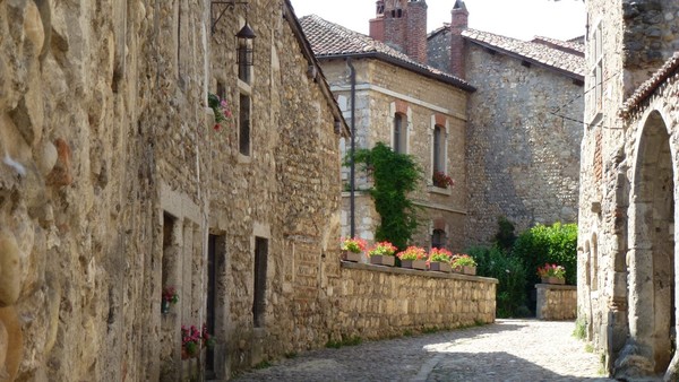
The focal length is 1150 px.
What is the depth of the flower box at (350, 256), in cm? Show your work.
Opposite edges: (341, 255), (362, 258)
True span ≈ 33.4 cm
Apparent span = √((362 - 341)² + (258 - 255)²) = 21 px
Distance = focal length · true span / apparent span = 1150 · 33.4 / 21 = 1829.0 cm
